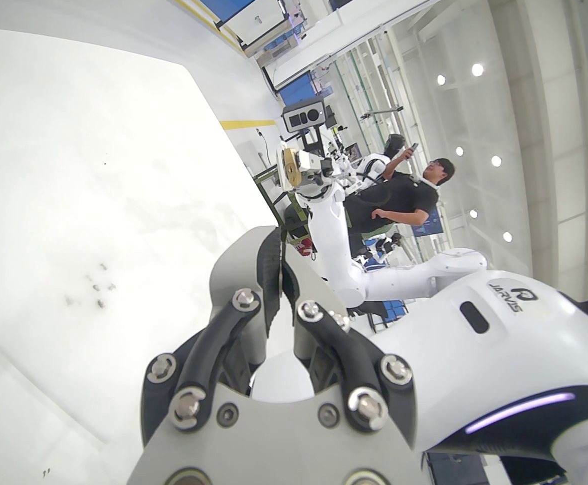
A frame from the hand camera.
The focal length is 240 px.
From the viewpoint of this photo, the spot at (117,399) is 0.233 m away.
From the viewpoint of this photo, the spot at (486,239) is 5.512 m away.
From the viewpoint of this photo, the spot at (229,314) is 0.082 m away.
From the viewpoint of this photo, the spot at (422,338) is 0.419 m away.
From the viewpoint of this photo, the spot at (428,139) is 5.378 m away.
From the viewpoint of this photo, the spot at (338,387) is 0.066 m away.
